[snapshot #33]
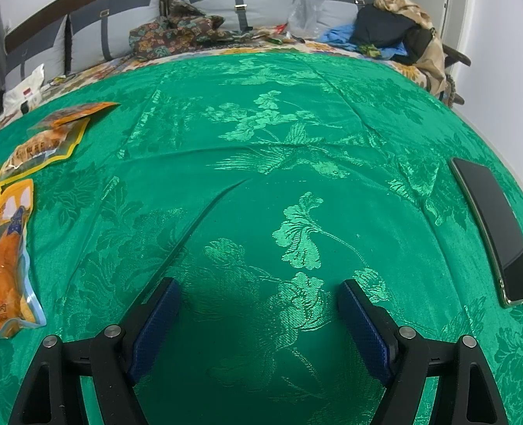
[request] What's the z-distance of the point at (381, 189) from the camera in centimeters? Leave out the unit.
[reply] 16.2
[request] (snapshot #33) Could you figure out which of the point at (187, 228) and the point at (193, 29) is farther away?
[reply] point at (193, 29)
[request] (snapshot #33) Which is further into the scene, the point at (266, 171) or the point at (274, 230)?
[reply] point at (266, 171)
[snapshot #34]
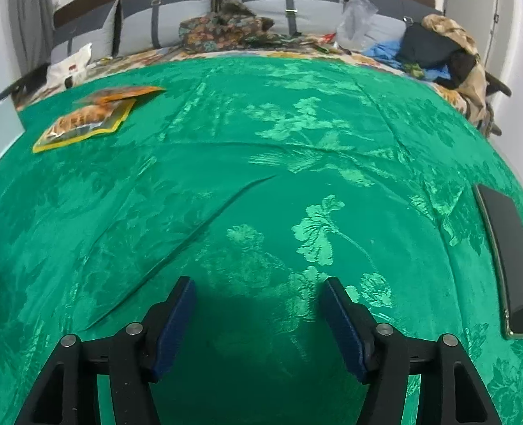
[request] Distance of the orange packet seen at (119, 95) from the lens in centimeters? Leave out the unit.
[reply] 25.8
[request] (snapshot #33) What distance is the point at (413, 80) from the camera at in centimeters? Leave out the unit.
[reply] 68.1
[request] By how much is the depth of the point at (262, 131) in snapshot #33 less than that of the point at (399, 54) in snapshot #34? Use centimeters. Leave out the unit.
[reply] 54.6
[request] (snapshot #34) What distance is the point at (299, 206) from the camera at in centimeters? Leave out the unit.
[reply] 15.7
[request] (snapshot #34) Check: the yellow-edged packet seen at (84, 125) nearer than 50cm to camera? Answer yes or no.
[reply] yes
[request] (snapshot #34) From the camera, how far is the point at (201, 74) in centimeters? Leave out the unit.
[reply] 34.8
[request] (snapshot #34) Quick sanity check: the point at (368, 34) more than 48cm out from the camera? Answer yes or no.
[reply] yes
